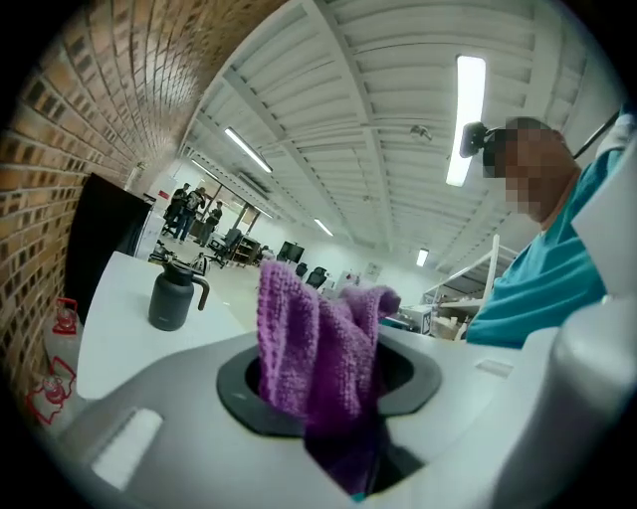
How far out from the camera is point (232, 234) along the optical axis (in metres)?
3.936

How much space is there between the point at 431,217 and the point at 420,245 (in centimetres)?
141.9

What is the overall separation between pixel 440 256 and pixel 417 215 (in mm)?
2021

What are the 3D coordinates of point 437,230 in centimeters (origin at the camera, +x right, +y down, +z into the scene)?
(251.2, -47.2, 274.9)

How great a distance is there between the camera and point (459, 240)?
8.318 feet

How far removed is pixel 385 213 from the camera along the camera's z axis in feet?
9.791

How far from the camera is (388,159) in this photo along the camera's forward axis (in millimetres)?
1873

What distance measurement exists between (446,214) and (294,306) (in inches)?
125.65

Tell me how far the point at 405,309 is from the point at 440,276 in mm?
5178

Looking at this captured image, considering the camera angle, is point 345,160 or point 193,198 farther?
point 193,198

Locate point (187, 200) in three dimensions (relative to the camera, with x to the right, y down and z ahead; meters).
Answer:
(-3.569, -1.389, 3.130)

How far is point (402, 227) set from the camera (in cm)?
340.5

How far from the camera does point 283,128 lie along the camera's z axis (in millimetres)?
2082

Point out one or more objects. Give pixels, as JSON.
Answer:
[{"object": "purple cloth", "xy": [317, 342]}]

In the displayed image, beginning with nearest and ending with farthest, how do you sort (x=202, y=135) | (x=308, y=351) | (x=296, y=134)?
1. (x=308, y=351)
2. (x=296, y=134)
3. (x=202, y=135)

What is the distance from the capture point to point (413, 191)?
219.2 cm

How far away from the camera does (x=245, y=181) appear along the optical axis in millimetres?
4258

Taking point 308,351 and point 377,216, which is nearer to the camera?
point 308,351
